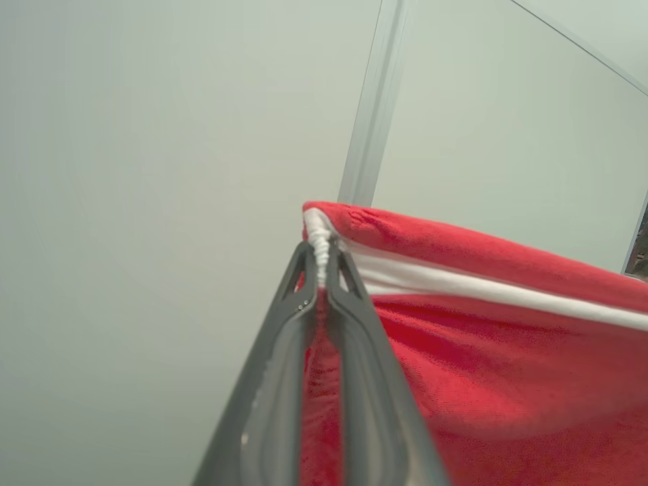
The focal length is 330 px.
what is distance of the point at (220, 52) to the camera Approx. 40.3 cm.
I'd like to know the distance between the point at (36, 230) and the point at (114, 425). Approx. 29.7 cm.
Which is farther away in this picture, the point at (215, 246) or the point at (511, 78)? The point at (511, 78).
closer one? the point at (36, 230) / the point at (175, 455) The point at (36, 230).
What depth does the camera see the point at (114, 425) at? Approx. 45.9 cm.
